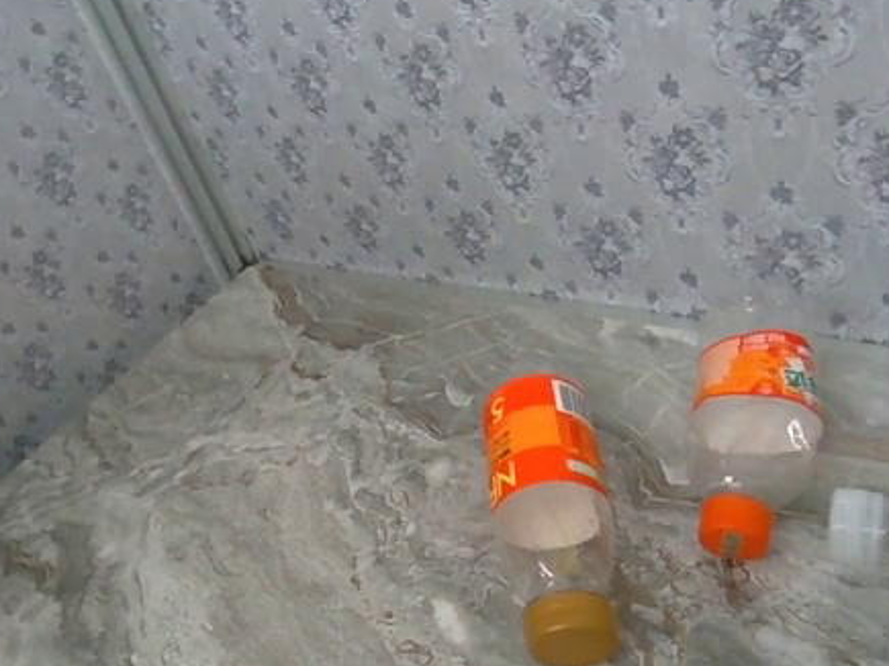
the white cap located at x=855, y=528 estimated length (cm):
3.5
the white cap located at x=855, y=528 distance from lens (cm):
32.3
